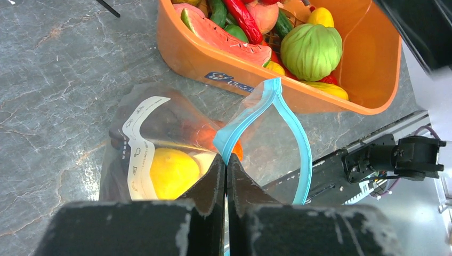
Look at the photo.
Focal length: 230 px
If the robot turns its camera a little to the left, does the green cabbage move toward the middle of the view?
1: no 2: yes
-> 1
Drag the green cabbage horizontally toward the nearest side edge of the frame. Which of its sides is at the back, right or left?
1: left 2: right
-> 1
